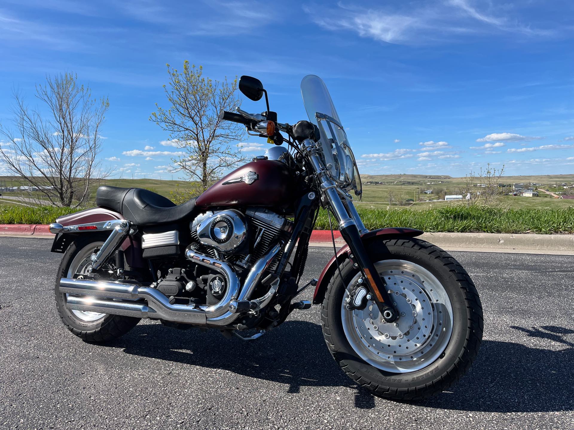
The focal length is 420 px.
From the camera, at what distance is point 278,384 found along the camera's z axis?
265 centimetres

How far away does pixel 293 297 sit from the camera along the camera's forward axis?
2.76 meters

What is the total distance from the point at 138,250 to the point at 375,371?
192 cm

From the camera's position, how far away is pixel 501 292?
474 centimetres

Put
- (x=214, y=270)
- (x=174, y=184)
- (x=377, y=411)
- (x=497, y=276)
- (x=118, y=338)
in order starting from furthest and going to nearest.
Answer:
(x=174, y=184)
(x=497, y=276)
(x=118, y=338)
(x=214, y=270)
(x=377, y=411)

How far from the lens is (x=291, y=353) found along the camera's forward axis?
3.11 metres

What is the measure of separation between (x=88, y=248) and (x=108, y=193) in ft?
1.66

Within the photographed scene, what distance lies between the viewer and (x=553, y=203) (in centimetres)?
1112

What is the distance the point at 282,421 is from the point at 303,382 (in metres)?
0.46

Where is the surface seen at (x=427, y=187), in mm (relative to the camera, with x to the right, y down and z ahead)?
(5992, -1181, 17844)

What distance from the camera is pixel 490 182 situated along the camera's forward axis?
12117 mm

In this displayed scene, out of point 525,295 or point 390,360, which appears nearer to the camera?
point 390,360

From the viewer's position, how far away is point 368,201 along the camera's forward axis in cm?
669

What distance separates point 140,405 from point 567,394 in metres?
2.50

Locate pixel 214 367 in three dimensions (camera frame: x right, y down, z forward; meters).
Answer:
(-0.51, 1.06, 2.92)

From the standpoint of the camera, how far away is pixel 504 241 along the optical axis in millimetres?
7551

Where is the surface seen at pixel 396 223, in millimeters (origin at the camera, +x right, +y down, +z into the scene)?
(2298, 185, 8766)

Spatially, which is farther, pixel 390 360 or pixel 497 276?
pixel 497 276

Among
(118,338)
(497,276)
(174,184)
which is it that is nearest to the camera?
(118,338)

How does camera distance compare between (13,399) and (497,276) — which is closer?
(13,399)

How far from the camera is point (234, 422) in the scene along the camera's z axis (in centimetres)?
223

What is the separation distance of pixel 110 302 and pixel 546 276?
17.1ft

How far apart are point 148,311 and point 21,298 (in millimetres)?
2725
